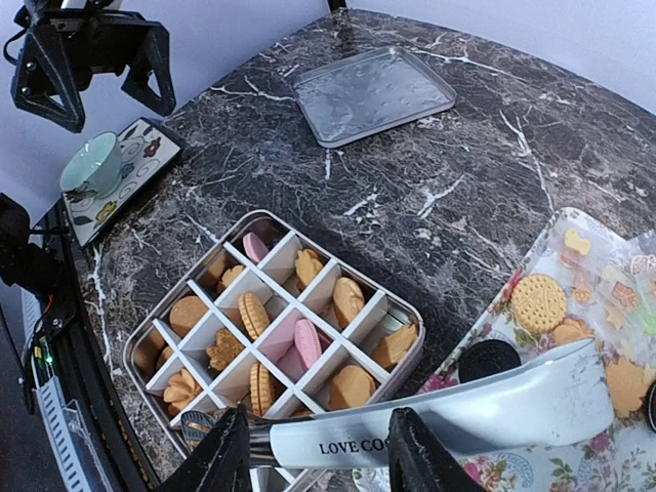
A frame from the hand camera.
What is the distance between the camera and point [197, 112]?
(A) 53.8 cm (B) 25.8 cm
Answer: A
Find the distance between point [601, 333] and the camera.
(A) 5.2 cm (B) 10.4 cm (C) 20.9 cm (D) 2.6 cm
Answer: C
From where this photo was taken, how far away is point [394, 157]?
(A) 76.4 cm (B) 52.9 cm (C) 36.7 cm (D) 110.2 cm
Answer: C
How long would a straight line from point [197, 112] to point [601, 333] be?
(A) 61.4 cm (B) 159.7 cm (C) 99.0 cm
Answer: A
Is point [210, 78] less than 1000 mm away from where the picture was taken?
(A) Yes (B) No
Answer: A
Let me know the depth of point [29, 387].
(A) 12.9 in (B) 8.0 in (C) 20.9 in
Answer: A
